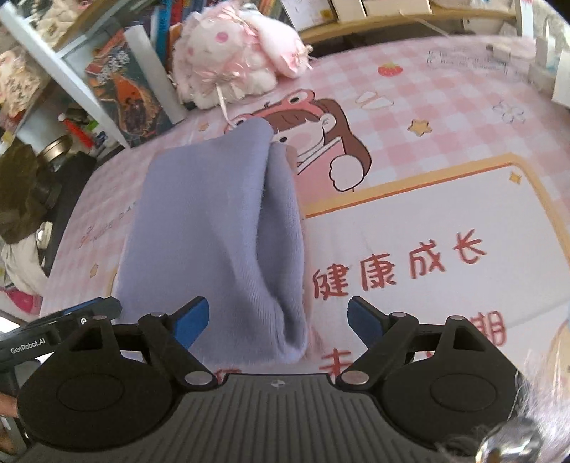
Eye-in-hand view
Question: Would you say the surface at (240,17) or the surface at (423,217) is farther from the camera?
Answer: I think the surface at (240,17).

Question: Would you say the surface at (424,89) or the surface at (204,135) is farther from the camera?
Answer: I think the surface at (204,135).

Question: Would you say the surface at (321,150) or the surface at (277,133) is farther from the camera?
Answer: I think the surface at (277,133).

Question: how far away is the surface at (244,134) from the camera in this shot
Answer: Roughly 23.4 cm.

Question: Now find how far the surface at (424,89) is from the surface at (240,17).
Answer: approx 27.7 cm

